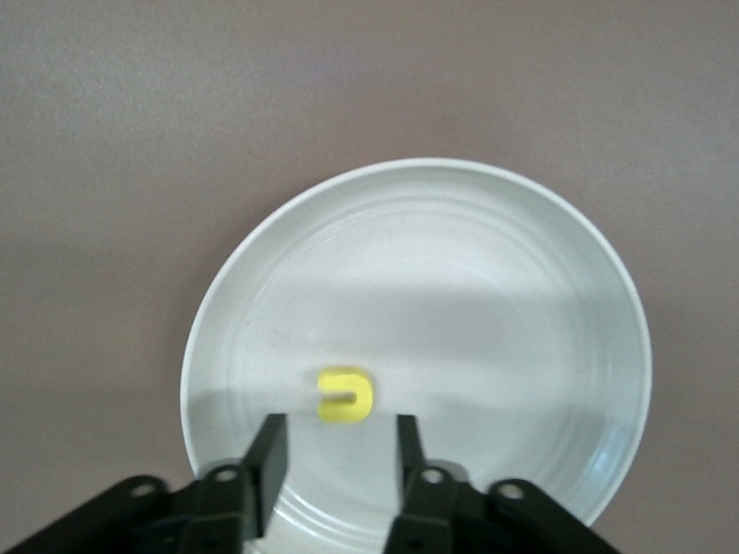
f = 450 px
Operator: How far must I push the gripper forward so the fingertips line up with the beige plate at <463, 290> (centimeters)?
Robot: about 4.2 cm
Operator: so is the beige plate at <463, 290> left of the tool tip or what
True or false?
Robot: false
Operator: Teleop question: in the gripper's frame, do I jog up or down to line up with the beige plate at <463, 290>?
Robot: up
